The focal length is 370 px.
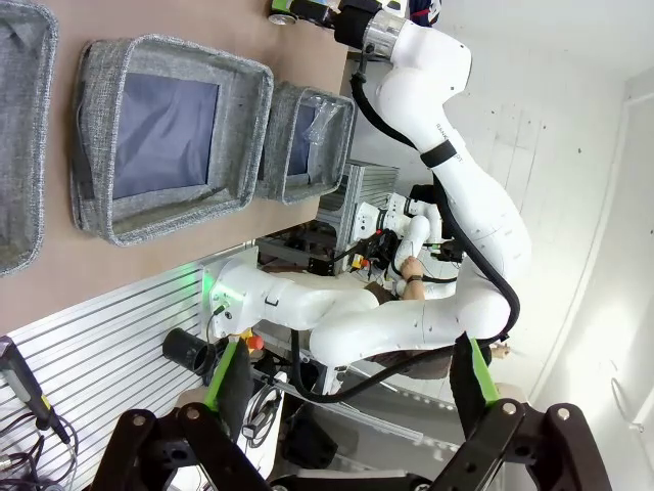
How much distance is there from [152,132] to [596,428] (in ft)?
9.805

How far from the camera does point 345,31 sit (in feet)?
1.717

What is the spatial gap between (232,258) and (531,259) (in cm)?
293.4

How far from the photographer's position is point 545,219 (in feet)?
9.470

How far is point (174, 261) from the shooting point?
54.6 centimetres

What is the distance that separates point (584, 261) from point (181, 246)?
3.369m

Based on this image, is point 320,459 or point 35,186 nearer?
point 35,186

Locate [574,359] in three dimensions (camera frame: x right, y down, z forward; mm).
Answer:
(2148, 952, 2662)

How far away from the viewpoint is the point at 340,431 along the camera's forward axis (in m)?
3.335

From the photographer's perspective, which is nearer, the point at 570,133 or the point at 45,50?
the point at 45,50

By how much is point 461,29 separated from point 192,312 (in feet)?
10.699

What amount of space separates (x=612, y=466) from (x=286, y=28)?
2.756 metres

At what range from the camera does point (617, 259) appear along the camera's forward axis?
2.320 m

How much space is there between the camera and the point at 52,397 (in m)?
0.492

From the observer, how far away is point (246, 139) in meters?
0.555

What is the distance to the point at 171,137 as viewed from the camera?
0.460 meters

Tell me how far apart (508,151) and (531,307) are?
1451mm

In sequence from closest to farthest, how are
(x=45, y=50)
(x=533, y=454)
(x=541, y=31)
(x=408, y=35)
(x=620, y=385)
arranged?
(x=533, y=454)
(x=45, y=50)
(x=408, y=35)
(x=620, y=385)
(x=541, y=31)

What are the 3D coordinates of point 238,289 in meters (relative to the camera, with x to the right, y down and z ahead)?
(-0.224, 0.095, 0.884)

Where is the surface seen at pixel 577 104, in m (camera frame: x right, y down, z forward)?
(2.142, -1.263, 2.522)

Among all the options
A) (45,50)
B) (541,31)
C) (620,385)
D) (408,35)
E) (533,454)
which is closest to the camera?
(533,454)

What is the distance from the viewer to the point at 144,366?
72.7 cm
